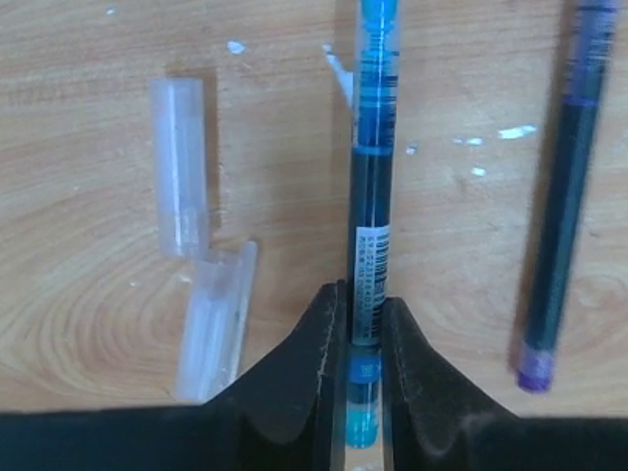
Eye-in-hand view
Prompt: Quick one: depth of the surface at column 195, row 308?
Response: ~15.7 centimetres

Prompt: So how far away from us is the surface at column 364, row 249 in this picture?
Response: ~13.7 centimetres

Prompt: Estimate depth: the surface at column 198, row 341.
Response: ~15.8 centimetres

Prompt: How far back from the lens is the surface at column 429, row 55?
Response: ~14.1 centimetres

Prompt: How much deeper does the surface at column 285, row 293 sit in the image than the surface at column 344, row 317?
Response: ~2.2 centimetres

